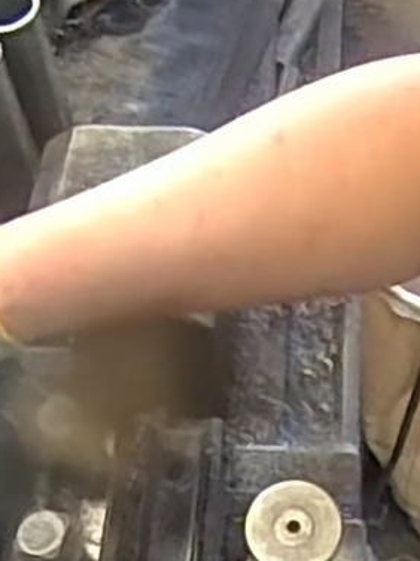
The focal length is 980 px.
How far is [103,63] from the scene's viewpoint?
2.559ft

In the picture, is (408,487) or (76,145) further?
(408,487)

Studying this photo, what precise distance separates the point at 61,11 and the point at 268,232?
0.480 metres

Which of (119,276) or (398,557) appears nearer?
(119,276)

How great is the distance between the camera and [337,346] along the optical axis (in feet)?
2.001

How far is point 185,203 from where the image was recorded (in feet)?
1.176

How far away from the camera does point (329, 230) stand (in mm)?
369

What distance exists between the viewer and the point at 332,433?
586 millimetres

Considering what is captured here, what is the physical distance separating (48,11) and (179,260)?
47.8cm

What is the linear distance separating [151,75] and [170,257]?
0.445 meters

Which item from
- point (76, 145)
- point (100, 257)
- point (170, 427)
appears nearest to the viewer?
point (100, 257)

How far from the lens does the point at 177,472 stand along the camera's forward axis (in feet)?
1.656

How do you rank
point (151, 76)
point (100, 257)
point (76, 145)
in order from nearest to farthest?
point (100, 257) → point (76, 145) → point (151, 76)

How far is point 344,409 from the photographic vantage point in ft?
1.968

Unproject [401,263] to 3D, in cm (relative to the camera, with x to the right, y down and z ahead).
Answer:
(7.6, -0.7, 38.3)

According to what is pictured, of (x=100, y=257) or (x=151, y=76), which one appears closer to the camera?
(x=100, y=257)

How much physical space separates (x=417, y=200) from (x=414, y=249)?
0.074 feet

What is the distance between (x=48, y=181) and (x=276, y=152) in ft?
0.849

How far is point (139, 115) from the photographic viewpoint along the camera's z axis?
2.492ft

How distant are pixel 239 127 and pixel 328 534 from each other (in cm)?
17.1

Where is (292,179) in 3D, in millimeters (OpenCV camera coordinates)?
(31, -37, 360)

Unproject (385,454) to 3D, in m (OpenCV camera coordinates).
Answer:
(0.242, 0.240, 1.327)

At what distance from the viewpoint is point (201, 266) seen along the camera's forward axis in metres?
0.365
